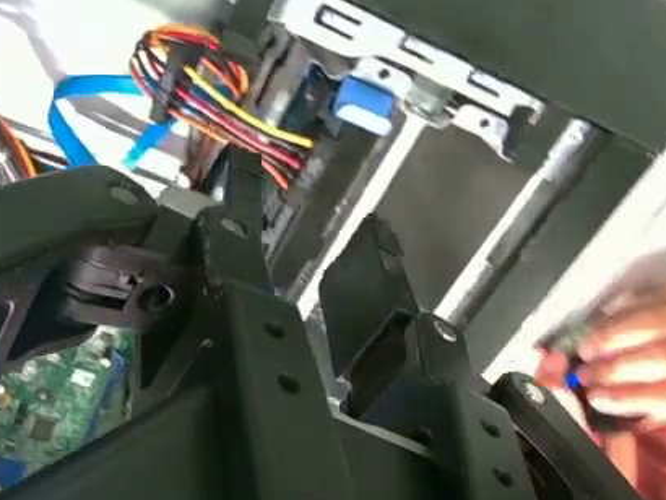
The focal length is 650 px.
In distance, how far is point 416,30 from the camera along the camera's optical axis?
16.7 centimetres

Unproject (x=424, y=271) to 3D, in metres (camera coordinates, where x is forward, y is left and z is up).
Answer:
(0.270, -0.037, -0.009)

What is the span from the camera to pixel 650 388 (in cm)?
42.7

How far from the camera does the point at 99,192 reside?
10.4 cm

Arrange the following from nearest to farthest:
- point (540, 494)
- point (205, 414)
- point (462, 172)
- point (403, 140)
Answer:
1. point (205, 414)
2. point (540, 494)
3. point (403, 140)
4. point (462, 172)

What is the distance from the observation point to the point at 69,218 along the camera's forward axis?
9.2 centimetres

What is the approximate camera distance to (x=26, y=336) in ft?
0.303

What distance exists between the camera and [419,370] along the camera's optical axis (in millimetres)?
111

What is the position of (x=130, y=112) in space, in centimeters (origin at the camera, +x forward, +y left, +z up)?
(33.5, 10.8, 7.3)

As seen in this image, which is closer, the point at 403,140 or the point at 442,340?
the point at 442,340

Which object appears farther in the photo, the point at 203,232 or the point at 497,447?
the point at 203,232

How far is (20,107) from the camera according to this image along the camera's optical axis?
1.055 feet

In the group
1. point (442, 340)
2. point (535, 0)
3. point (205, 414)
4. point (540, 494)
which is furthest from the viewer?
point (535, 0)

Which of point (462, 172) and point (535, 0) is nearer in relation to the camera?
point (535, 0)

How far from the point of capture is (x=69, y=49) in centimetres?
31.2

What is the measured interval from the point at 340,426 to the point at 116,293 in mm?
43

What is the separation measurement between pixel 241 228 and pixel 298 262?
10.0 centimetres

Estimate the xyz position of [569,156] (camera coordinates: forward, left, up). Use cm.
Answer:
(20.0, -6.9, 2.8)

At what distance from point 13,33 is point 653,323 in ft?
1.348

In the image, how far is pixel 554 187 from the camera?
0.203 m

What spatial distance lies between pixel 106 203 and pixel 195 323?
25 mm

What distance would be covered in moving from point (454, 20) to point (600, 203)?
0.249 ft

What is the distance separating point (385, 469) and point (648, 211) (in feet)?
1.324
